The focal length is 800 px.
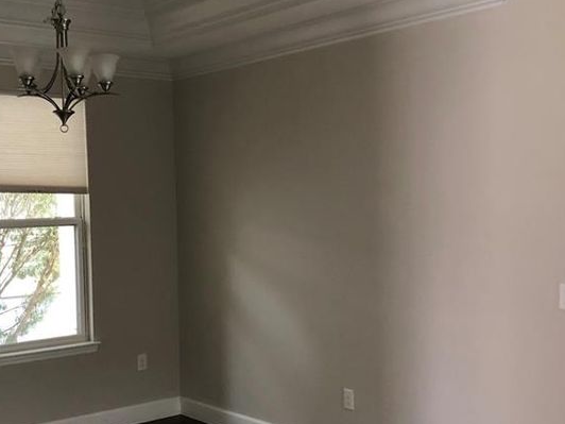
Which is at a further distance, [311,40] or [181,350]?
[181,350]

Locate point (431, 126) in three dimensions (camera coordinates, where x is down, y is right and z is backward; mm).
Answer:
(-409, 721, -3999)

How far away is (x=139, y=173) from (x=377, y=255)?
6.35 feet

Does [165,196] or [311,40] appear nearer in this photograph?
[311,40]

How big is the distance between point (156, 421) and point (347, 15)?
2.99 meters

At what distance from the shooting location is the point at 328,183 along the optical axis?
4.53 metres

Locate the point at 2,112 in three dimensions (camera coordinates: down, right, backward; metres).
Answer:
(-0.61, -1.70, -4.75)

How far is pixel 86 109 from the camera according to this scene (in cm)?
513

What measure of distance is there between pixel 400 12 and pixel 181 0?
1382mm

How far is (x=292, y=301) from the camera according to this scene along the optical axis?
4.78 metres

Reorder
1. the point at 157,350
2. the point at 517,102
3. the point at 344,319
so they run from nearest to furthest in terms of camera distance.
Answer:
the point at 517,102 → the point at 344,319 → the point at 157,350

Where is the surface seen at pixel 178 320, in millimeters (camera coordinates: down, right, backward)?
(778, -743, -5642)

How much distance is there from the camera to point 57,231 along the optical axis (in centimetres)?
510

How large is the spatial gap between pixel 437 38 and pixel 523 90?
55 cm

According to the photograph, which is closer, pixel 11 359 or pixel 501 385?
pixel 501 385

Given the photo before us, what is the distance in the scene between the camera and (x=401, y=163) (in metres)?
4.14

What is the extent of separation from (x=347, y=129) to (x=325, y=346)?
124cm

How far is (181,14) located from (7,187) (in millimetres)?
1469

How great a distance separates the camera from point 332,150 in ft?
14.8

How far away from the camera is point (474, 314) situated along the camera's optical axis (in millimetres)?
3838

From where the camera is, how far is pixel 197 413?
18.0 feet

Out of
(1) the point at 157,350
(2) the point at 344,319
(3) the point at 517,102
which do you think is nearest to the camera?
(3) the point at 517,102

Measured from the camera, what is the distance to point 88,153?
5.13m
